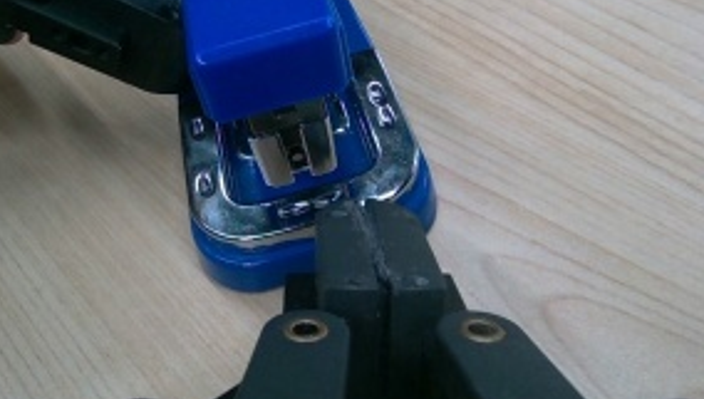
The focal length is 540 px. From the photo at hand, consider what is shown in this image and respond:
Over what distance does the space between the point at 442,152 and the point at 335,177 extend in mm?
42

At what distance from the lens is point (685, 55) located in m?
0.148

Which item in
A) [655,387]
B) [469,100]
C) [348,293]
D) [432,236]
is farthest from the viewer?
[469,100]

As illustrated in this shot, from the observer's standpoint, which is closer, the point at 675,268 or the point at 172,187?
the point at 675,268

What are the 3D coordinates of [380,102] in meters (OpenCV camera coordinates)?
(0.007, -0.023, 0.129)

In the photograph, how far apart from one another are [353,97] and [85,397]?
3.58 inches

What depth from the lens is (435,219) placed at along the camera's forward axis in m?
0.128

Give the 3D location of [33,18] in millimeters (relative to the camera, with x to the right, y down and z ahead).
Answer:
(-67, -38, 111)

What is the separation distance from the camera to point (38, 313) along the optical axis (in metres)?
0.124

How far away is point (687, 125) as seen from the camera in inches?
5.35

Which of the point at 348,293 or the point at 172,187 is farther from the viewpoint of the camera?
the point at 172,187

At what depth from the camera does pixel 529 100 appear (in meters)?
0.145

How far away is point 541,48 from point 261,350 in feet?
0.413

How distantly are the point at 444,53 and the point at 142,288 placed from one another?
104 millimetres

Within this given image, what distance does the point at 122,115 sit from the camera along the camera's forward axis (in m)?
0.157

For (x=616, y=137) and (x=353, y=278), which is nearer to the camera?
(x=353, y=278)

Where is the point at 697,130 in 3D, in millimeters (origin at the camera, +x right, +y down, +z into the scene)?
(83, -17, 135)

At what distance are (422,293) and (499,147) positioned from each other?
73 mm

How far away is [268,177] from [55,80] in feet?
0.339

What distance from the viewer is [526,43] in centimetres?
15.6

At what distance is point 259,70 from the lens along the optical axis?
78mm

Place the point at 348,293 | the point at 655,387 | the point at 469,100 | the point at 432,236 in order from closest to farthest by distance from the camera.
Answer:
the point at 348,293
the point at 655,387
the point at 432,236
the point at 469,100

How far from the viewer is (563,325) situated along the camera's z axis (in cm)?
11.2
